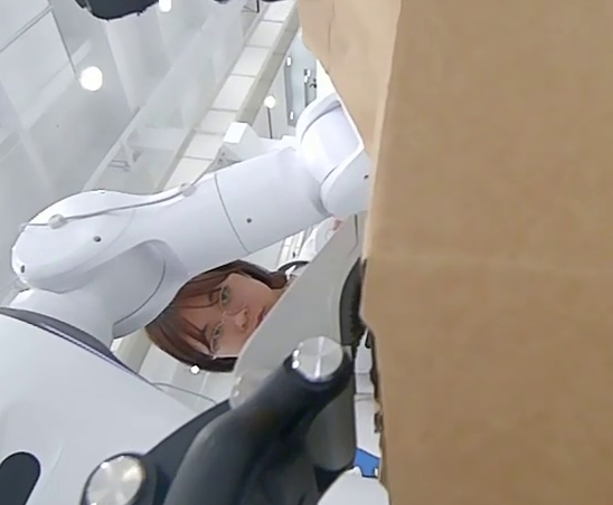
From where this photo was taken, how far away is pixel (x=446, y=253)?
6.3 cm.
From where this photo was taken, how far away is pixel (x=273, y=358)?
9.4 cm.
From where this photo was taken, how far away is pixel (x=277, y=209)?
52.0 cm.
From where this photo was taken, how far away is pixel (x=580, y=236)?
6.1 cm.
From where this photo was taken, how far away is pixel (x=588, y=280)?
5.8 cm.
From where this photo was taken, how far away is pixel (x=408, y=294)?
6.2 cm.
